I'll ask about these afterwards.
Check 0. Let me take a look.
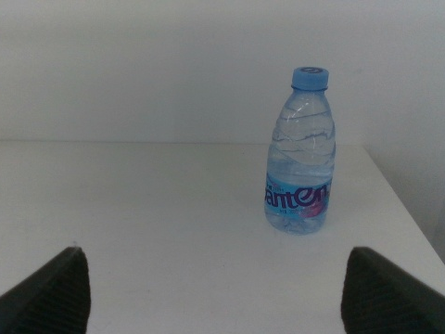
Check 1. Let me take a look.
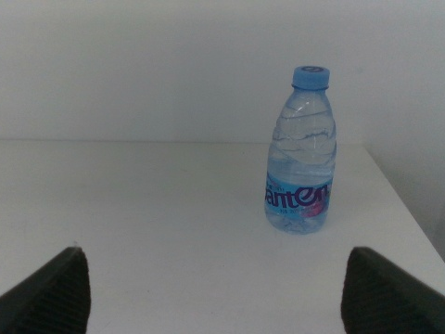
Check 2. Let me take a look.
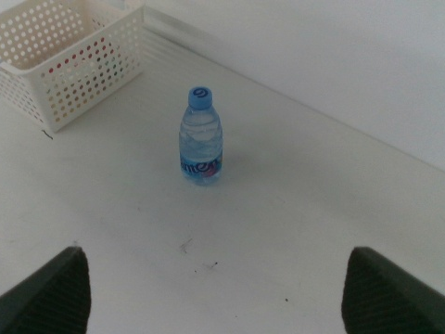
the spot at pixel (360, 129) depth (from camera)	30.1 inches
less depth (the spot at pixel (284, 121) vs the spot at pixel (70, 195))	The spot at pixel (70, 195)
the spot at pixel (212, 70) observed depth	33.6 inches
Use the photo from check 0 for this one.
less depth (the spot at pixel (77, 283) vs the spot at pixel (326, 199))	The spot at pixel (77, 283)
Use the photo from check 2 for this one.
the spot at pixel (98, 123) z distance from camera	29.4 inches
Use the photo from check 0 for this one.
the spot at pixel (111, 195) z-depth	19.9 inches
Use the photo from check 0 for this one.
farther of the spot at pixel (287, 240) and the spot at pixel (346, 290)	The spot at pixel (287, 240)
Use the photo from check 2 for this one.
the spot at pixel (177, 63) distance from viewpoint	34.0 inches
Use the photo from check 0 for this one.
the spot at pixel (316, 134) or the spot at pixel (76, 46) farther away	The spot at pixel (76, 46)
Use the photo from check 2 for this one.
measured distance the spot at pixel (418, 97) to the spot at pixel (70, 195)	21.7 inches
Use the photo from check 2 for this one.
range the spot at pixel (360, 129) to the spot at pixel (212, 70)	12.1 inches
